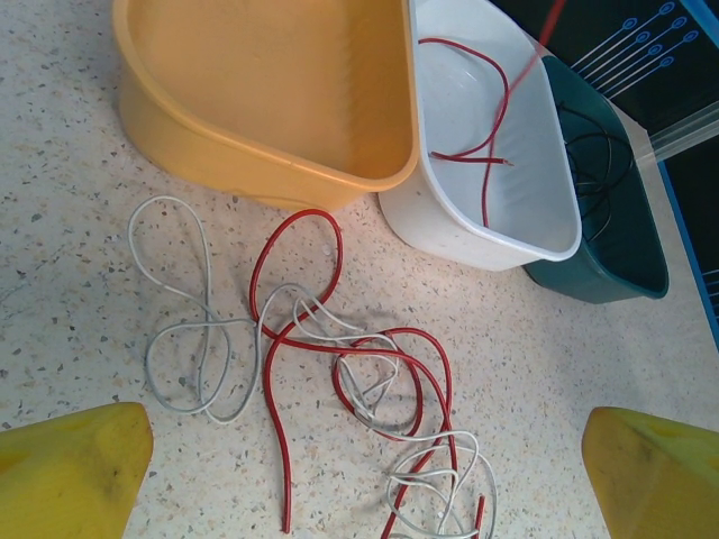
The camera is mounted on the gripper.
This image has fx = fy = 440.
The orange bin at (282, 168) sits 5.6 inches from the gripper's fingertips.
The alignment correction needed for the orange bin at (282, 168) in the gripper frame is 1.6 inches to the left and 0.8 inches up.
